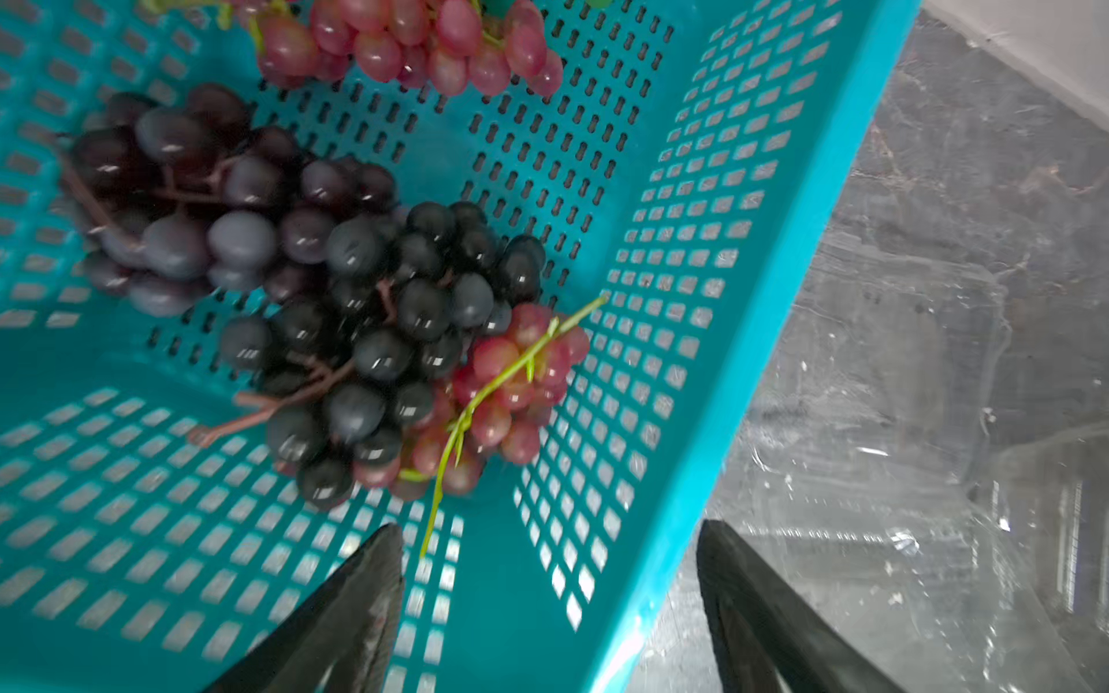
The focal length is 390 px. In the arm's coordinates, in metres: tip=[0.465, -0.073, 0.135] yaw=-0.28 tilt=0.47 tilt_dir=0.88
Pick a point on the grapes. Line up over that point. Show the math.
Grapes: pixel (384, 360)
Where the gripper would land: (516, 442)
Gap right in the image: about -0.047 m
Gap up in the image: about 0.041 m
Image right, in the arm's axes = (cos(yaw), sin(yaw)) = (cos(-0.28), sin(-0.28)) = (0.961, -0.276)
Image up, in the arm's axes = (-sin(yaw), cos(yaw)) = (0.276, 0.961)
Move = gap right * image right + gap up * image up = -0.047 * (0.961, -0.276) + 0.041 * (0.276, 0.961) = (-0.034, 0.052) m
Goal = tip + move = (0.465, -0.073) + (-0.034, 0.052) = (0.431, -0.021) m
Distance to move = sqrt((-0.034)^2 + 0.052^2) = 0.062 m
Lined up before moving (within 0.02 m)? 0.062 >= 0.02, so no
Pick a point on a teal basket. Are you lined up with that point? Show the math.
Teal basket: pixel (691, 335)
Where the gripper would land: (516, 442)
Gap right in the image: about 0.056 m
Gap up in the image: about 0.047 m
Image right, in the arm's axes = (cos(yaw), sin(yaw)) = (cos(-0.28), sin(-0.28)) = (0.961, -0.276)
Image up, in the arm's axes = (-sin(yaw), cos(yaw)) = (0.276, 0.961)
Move = gap right * image right + gap up * image up = 0.056 * (0.961, -0.276) + 0.047 * (0.276, 0.961) = (0.067, 0.030) m
Goal = tip + move = (0.465, -0.073) + (0.067, 0.030) = (0.532, -0.043) m
Distance to move = sqrt(0.067^2 + 0.030^2) = 0.073 m
Lined up (within 0.02 m)? 0.073 >= 0.02, so no
